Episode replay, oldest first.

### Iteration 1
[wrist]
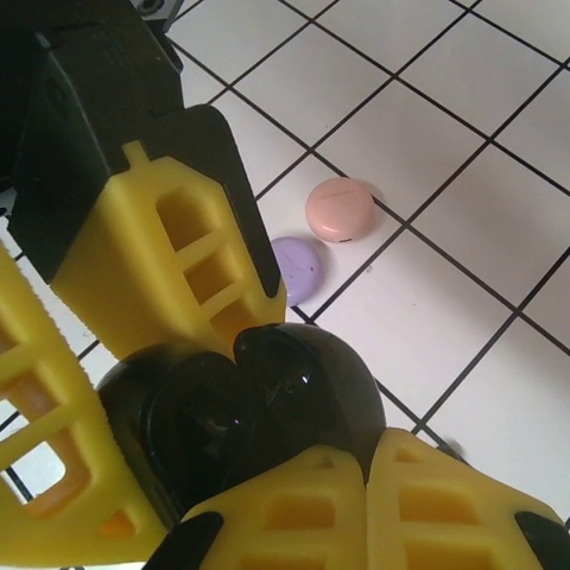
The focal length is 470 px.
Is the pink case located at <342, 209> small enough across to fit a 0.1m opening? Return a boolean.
true

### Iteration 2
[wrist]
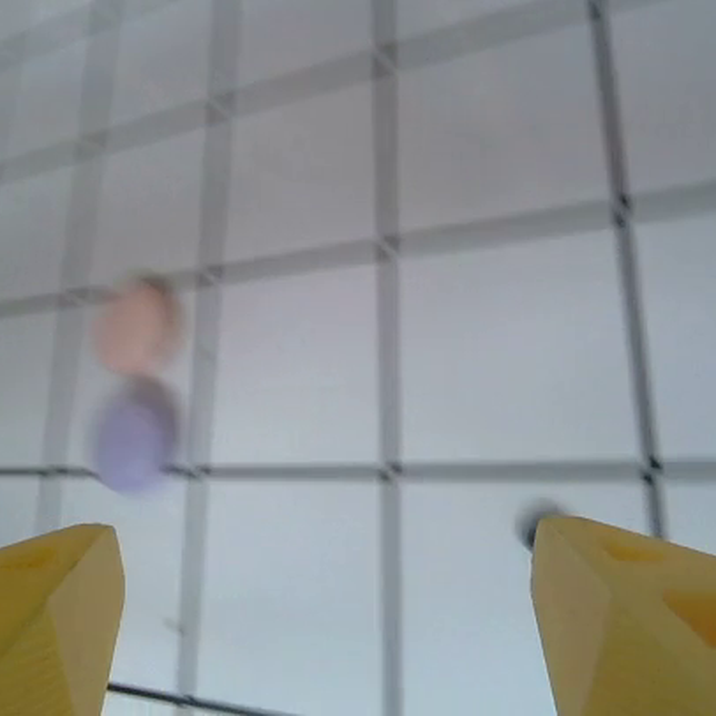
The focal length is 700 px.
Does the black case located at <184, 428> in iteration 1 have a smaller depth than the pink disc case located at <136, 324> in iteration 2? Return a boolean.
true

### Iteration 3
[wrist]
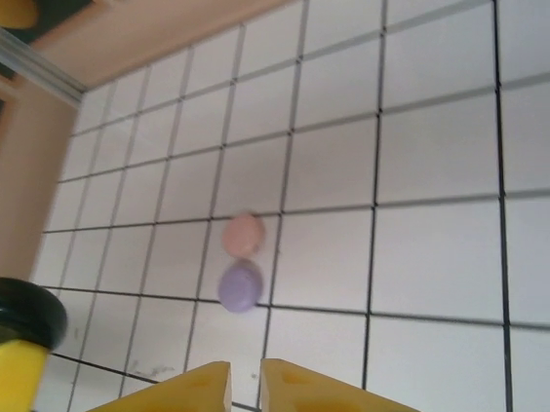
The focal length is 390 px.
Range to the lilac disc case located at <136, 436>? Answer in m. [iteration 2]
0.338m
